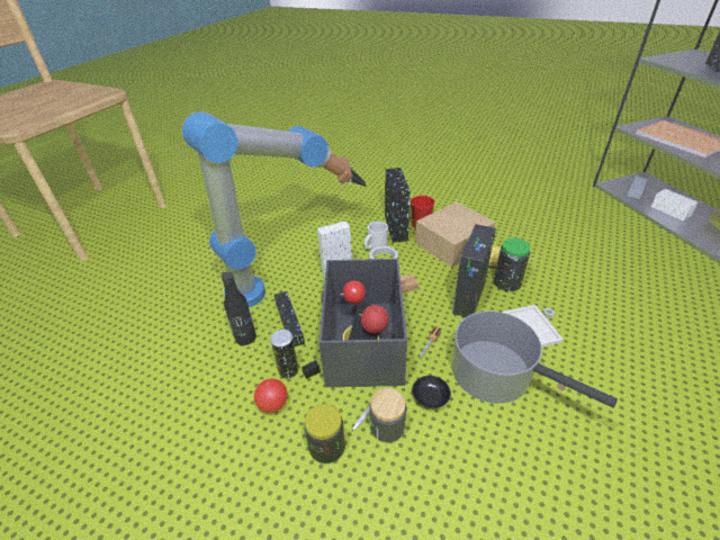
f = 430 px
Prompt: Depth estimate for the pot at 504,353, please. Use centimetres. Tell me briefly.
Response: It's roughly 114.4 cm from the lens.

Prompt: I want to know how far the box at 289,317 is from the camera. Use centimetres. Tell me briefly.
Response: Approximately 122.0 cm.

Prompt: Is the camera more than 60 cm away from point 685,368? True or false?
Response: true

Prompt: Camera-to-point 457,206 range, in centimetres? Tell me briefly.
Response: The depth is 154.2 cm.

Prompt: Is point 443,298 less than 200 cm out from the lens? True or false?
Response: true

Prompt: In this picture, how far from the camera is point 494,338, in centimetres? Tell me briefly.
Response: It's about 116.5 cm away.

